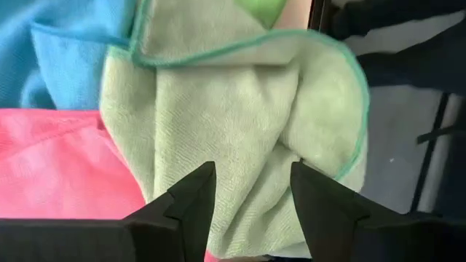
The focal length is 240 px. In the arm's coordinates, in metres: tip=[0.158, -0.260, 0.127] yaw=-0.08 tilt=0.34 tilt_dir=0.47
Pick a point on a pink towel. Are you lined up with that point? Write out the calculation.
Pink towel: pixel (67, 180)
Where the gripper would land: (226, 147)
Offset right in the image ≈ -0.108 m
Offset up in the image ≈ -0.024 m
Image right, in the arm's axes = (cos(yaw), sin(yaw)) = (cos(-0.08), sin(-0.08)) = (0.997, -0.080)
Image up, in the arm's axes = (-sin(yaw), cos(yaw)) = (0.080, 0.997)
Move = offset right × image right + offset up × image up = -0.108 × (0.997, -0.080) + (-0.024) × (0.080, 0.997) = (-0.110, -0.015) m
New position = tip + move = (0.158, -0.260) + (-0.110, -0.015) = (0.048, -0.275) m
Distance to move = √((-0.110)² + (-0.015)²) = 0.111 m
Lined up (within 0.02 m)? 0.111 ≥ 0.02, so no
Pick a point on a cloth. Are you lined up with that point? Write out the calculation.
Cloth: pixel (243, 97)
Where the gripper would land: (226, 147)
Offset right in the image ≈ 0.016 m
Offset up in the image ≈ 0.032 m
Image right, in the arm's axes = (cos(yaw), sin(yaw)) = (cos(-0.08), sin(-0.08)) = (0.997, -0.080)
Image up, in the arm's axes = (-sin(yaw), cos(yaw)) = (0.080, 0.997)
Move = offset right × image right + offset up × image up = 0.016 × (0.997, -0.080) + 0.032 × (0.080, 0.997) = (0.019, 0.031) m
New position = tip + move = (0.158, -0.260) + (0.019, 0.031) = (0.177, -0.229) m
Distance to move = √(0.019² + 0.031²) = 0.036 m
Lined up (within 0.02 m)? 0.036 ≥ 0.02, so no
